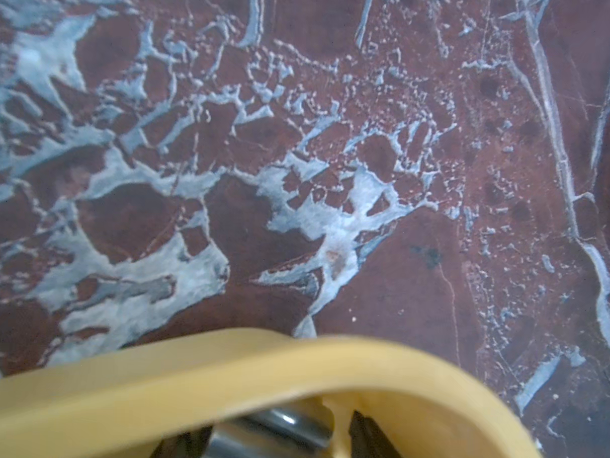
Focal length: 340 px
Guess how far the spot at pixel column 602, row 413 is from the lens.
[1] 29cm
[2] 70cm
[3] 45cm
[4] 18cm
4
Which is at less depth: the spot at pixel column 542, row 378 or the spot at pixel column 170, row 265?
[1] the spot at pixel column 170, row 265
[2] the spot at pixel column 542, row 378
1
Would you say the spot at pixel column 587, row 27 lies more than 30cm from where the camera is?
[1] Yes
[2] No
2
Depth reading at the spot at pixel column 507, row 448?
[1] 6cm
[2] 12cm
1
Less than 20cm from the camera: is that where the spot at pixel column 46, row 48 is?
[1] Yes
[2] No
1
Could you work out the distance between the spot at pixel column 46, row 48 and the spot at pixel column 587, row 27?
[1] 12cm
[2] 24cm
2
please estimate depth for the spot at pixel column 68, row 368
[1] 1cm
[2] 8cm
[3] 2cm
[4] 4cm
2
